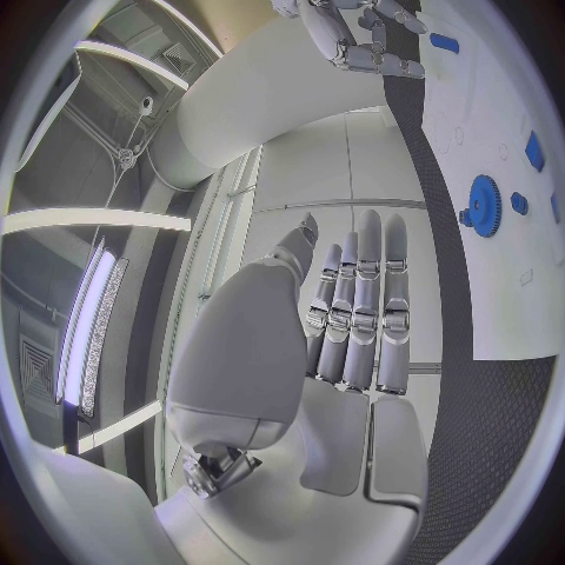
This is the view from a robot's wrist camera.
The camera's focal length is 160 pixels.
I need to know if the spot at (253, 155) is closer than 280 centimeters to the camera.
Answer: Yes.
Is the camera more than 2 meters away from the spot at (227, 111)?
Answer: No.
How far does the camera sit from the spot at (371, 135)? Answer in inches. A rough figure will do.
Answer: Approx. 43 inches.
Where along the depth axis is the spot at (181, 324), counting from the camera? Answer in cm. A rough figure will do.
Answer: Approx. 139 centimeters.
